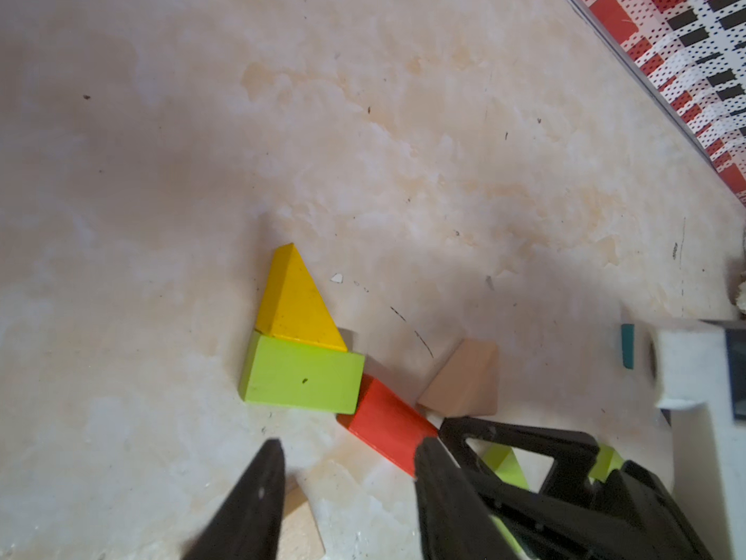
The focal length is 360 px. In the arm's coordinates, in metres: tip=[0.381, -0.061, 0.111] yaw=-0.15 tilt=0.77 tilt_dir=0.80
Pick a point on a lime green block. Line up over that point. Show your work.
Lime green block: at (302, 376)
Where the gripper would land: (261, 395)
Gap right in the image ~ 0.020 m
Gap up in the image ~ 0.006 m
Image right, in the arm's axes = (cos(yaw), sin(yaw)) = (cos(-0.15), sin(-0.15)) = (0.989, -0.149)
Image up, in the arm's axes = (-sin(yaw), cos(yaw)) = (0.149, 0.989)
Move = gap right * image right + gap up * image up = 0.020 * (0.989, -0.149) + 0.006 * (0.149, 0.989) = (0.021, 0.003) m
Target = tip + move = (0.381, -0.061) + (0.021, 0.003) = (0.402, -0.058) m
Length of the move = sqrt(0.021**2 + 0.003**2) = 0.021 m
Lined up to begin with (within 0.02 m)? 0.021 >= 0.02, so no
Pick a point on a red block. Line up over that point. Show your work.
Red block: at (387, 425)
Where the gripper would land: (261, 395)
Gap right in the image ~ 0.069 m
Gap up in the image ~ -0.022 m
Image right, in the arm's axes = (cos(yaw), sin(yaw)) = (cos(-0.15), sin(-0.15)) = (0.989, -0.149)
Image up, in the arm's axes = (-sin(yaw), cos(yaw)) = (0.149, 0.989)
Move = gap right * image right + gap up * image up = 0.069 * (0.989, -0.149) + (-0.022) * (0.149, 0.989) = (0.065, -0.032) m
Target = tip + move = (0.381, -0.061) + (0.065, -0.032) = (0.446, -0.093) m
Length of the move = sqrt(0.065**2 + (-0.032)**2) = 0.072 m
Lined up to begin with (within 0.02 m)? 0.072 >= 0.02, so no
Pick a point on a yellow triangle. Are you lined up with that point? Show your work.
Yellow triangle: at (295, 317)
Where the gripper would land: (261, 395)
Gap right in the image ~ 0.010 m
Gap up in the image ~ 0.034 m
Image right, in the arm's axes = (cos(yaw), sin(yaw)) = (cos(-0.15), sin(-0.15)) = (0.989, -0.149)
Image up, in the arm's axes = (-sin(yaw), cos(yaw)) = (0.149, 0.989)
Move = gap right * image right + gap up * image up = 0.010 * (0.989, -0.149) + 0.034 * (0.149, 0.989) = (0.015, 0.032) m
Target = tip + move = (0.381, -0.061) + (0.015, 0.032) = (0.396, -0.029) m
Length of the move = sqrt(0.015**2 + 0.032**2) = 0.035 m
Lined up (within 0.02 m)? 0.035 >= 0.02, so no
